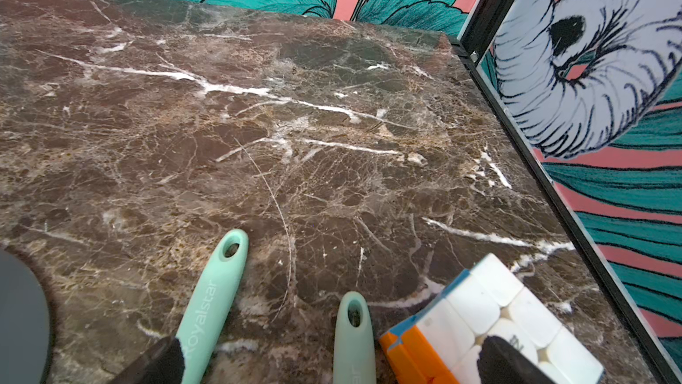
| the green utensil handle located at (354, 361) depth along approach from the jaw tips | 1.2 inches. |
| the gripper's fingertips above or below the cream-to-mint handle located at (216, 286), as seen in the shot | Below. |
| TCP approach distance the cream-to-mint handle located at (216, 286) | 2.0 inches. |
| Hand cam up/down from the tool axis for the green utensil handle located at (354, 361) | Down. |
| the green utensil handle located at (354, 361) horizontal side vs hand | Right. |
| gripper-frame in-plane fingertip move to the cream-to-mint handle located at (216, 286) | Left 2.3 inches, then down 1.0 inches. |
